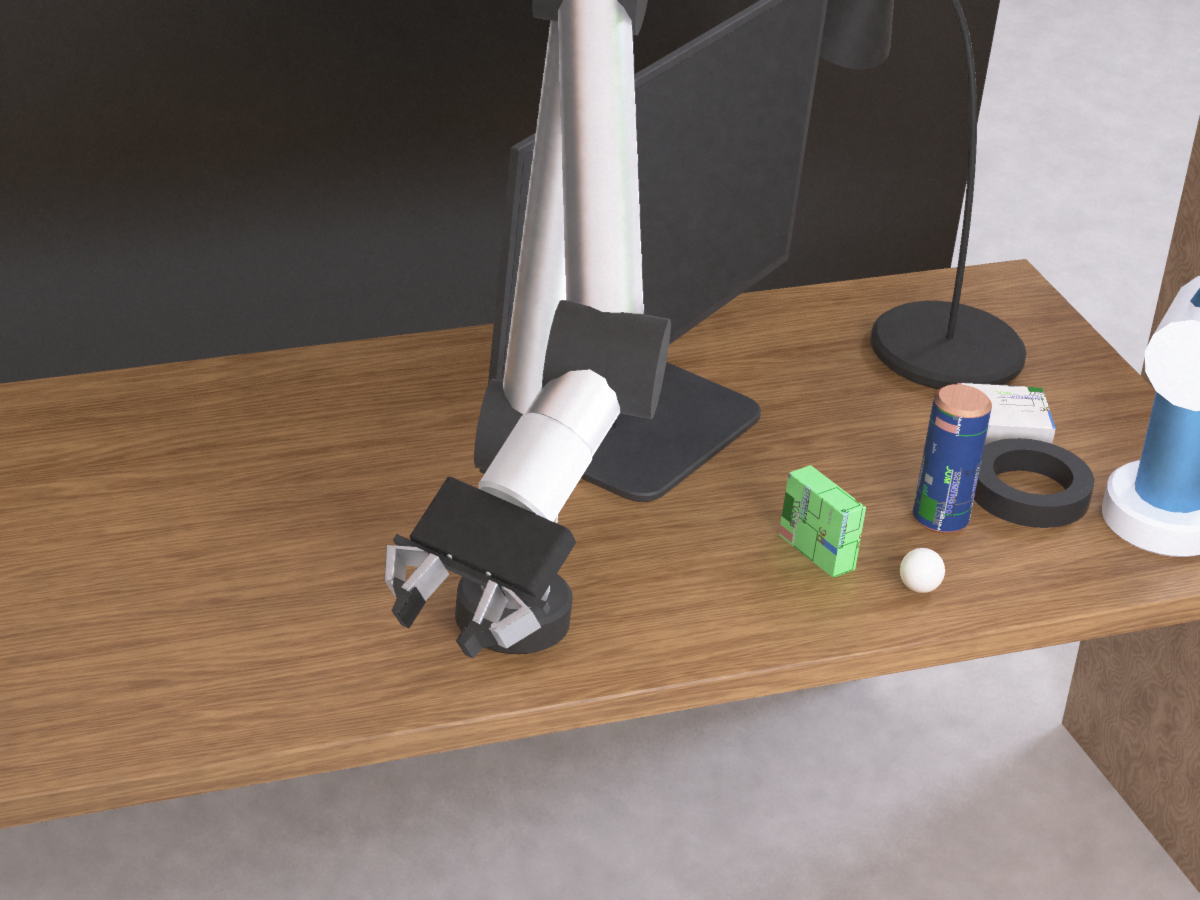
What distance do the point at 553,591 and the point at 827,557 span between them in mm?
272

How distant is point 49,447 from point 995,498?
0.87m

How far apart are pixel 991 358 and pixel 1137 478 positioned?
0.27 m

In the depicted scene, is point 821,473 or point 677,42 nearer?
point 821,473

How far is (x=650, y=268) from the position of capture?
2913 millimetres

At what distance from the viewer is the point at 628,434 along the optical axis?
299.6cm

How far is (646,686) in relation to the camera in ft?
8.81

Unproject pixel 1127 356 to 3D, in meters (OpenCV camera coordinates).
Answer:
(0.760, -0.135, 4.586)

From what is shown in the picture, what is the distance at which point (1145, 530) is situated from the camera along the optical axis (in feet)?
9.59

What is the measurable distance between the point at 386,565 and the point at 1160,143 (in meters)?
3.13

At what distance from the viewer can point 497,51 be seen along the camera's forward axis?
10.441 feet

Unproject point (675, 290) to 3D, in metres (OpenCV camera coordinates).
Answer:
(0.071, -0.149, 2.976)

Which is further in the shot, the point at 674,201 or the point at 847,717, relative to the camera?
the point at 847,717

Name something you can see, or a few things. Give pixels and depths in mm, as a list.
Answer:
- can (952, 458): 2878 mm
- box (822, 521): 2838 mm

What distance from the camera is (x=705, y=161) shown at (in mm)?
2926

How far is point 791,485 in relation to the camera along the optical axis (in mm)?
2861

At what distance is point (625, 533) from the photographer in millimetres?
2875

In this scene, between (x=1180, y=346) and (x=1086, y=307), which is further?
(x=1086, y=307)
